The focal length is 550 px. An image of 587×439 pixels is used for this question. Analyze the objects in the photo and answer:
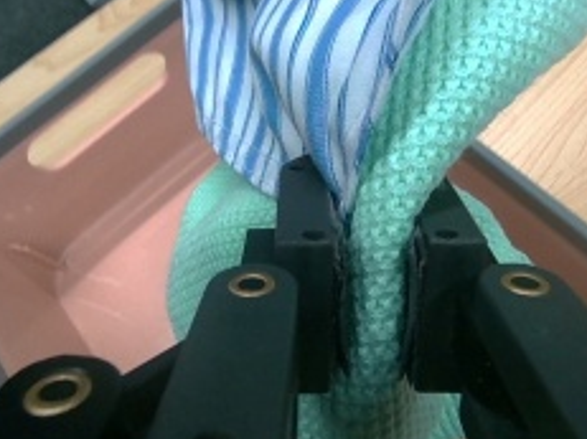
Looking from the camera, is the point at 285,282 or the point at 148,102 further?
the point at 148,102

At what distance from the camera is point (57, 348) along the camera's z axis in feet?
0.886

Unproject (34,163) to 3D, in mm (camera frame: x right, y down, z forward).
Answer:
(-128, -28, 279)

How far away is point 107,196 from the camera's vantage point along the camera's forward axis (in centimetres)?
32.0

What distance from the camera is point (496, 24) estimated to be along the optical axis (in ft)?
0.284

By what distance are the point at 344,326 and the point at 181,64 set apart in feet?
0.783

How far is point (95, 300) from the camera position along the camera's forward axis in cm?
30.8

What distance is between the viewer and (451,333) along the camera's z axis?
0.085m

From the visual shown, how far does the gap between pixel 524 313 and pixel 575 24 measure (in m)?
0.054

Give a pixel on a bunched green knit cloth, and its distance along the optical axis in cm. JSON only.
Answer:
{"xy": [471, 67], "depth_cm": 8.7}

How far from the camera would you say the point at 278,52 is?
0.335ft

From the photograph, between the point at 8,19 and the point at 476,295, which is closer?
the point at 476,295

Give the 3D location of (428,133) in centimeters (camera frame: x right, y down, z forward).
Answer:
(2.2, -1.4, 8.9)

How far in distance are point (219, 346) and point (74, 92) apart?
245mm

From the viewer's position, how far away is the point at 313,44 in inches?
3.78

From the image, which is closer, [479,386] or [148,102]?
[479,386]

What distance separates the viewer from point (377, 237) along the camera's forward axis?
0.090m

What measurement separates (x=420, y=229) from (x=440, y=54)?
29mm
